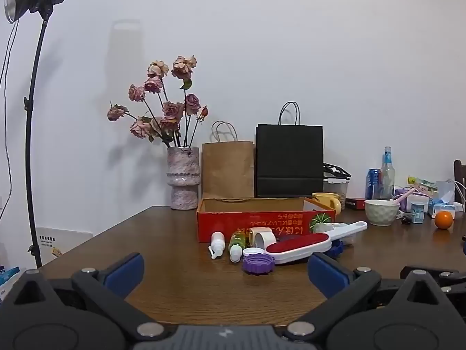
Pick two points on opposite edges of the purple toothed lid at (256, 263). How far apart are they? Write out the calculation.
Physical span ≈ 5.2 cm
Edge pixels: (242, 263), (274, 263)
Span in pixels = 274 - 242 = 32 px
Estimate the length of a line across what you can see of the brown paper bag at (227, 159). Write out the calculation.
Physical span ≈ 20.4 cm
Edge pixels: (201, 160), (253, 159)
Span in pixels = √((253 - 201)² + (160 - 159)²) = 52 px
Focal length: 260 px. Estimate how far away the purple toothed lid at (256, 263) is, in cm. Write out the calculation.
Depth = focal length × physical span / span in pixels = 260 × 5.2 / 32 = 42.2 cm
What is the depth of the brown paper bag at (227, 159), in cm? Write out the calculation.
Depth = focal length × physical span / span in pixels = 260 × 20.4 / 52 = 102.0 cm
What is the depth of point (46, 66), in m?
1.04
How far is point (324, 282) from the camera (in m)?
0.12
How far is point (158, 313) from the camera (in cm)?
28.5
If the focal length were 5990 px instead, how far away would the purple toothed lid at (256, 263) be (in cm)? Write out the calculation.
Depth = focal length × physical span / span in pixels = 5990 × 5.2 / 32 = 973.4 cm
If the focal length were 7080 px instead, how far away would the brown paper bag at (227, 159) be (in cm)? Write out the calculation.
Depth = focal length × physical span / span in pixels = 7080 × 20.4 / 52 = 2777.5 cm
